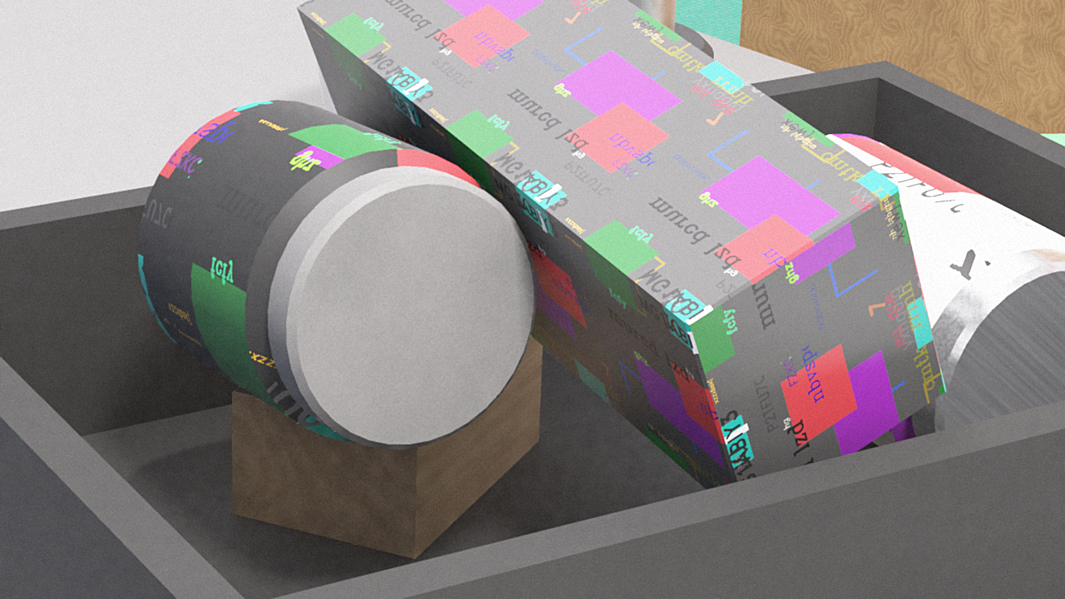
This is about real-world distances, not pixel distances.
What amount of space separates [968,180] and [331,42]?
24.6cm

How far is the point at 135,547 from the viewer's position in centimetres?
67.8

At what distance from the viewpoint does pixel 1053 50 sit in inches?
61.59

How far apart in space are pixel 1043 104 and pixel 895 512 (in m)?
0.880

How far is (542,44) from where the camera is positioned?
807mm

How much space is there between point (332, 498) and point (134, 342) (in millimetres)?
97

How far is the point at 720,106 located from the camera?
0.765m

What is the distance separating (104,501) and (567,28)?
20.0cm

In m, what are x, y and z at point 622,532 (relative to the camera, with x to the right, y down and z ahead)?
(0.021, 0.055, 0.693)

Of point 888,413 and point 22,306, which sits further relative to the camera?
point 22,306

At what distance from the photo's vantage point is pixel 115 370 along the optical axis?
0.891 m

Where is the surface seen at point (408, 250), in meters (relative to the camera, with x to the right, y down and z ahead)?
(-0.032, -0.013, 0.754)

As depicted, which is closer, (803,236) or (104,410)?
(803,236)

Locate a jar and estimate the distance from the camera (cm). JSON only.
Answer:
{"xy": [338, 274], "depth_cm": 74.5}

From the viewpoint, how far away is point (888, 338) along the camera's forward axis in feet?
2.441

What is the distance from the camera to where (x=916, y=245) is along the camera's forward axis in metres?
0.858

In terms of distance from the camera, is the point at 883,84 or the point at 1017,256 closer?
the point at 1017,256

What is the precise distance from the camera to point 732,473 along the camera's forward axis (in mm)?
737
